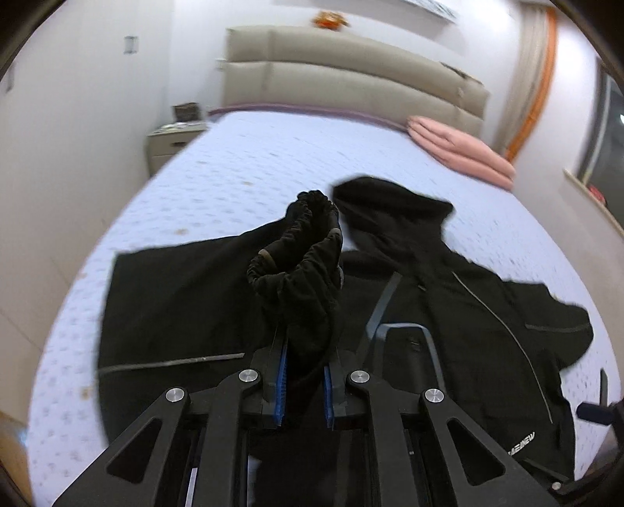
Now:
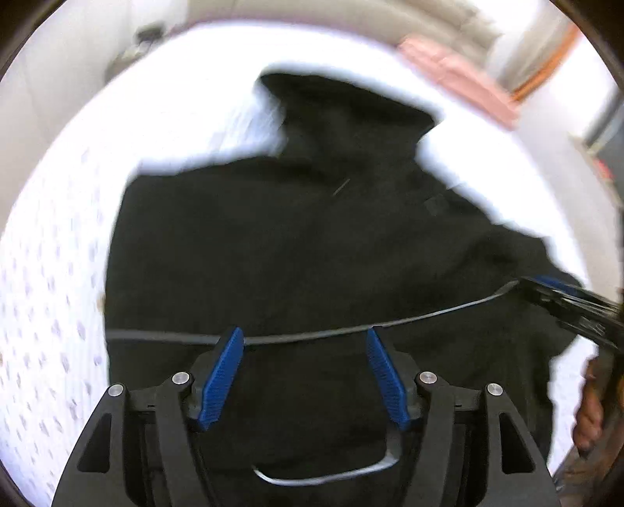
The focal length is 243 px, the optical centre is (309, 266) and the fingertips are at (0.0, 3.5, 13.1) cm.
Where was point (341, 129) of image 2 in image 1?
[390, 226]
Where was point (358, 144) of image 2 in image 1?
[403, 241]
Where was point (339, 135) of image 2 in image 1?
[391, 232]
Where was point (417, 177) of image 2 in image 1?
[445, 257]
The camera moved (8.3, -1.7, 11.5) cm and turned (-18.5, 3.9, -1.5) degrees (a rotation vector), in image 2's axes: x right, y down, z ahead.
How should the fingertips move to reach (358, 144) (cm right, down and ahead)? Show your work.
In image 1: (403, 241)
Lens distortion: too large to triangulate
Depth ≈ 25.6 cm
Right of the camera ≈ 5.8 cm
Down from the camera ≈ -14.3 cm
From the fingertips = (right, down, depth) - fingertips = (5.8, -14.3, 25.6) - (0.0, 3.5, 13.1) = (5.8, -17.8, 12.5) cm
Between the fingers? no
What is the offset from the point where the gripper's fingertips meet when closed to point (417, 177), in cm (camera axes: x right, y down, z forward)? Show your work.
In image 1: (445, 257)
Lens distortion: too large to triangulate
Depth ≈ 26.1 cm
Right of the camera ≈ 13.2 cm
Down from the camera ≈ -10.9 cm
From the fingertips = (right, down, depth) - fingertips = (13.2, -10.9, 26.1) - (0.0, 3.5, 13.1) = (13.2, -14.4, 13.0) cm
Between the fingers? no
